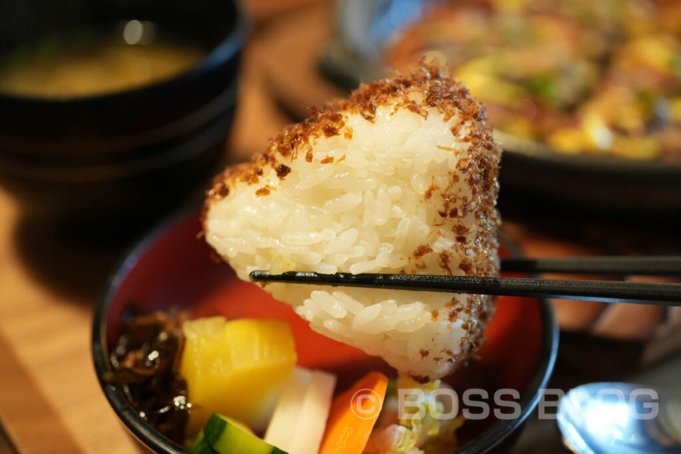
the yellow pickled radish near (235, 368) how wide
[centimetres]
=> 3.0 cm
what depth is the yellow pickled radish near (235, 368) at
[centimetres]
=> 22.3 cm
